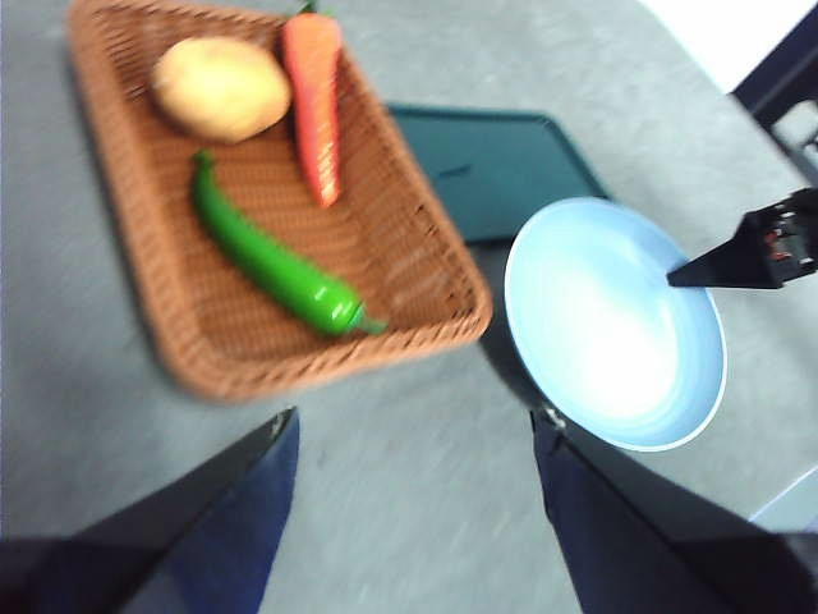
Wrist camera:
Would the horizontal pixel coordinate of the centre be larger than that of the plate located at (623, 348)?
No.
When sorting by increasing size, is it an error if the tan potato comes earlier than the plate located at (623, 348)?
No.
If the left arm grips the plate located at (623, 348) across its width and the right arm grips the tan potato the same way, which arm's gripper is open narrower, left arm or right arm?
Right arm.
In standard image coordinates, is the x value of the plate located at (623, 348) greater than half the image width?
Yes.
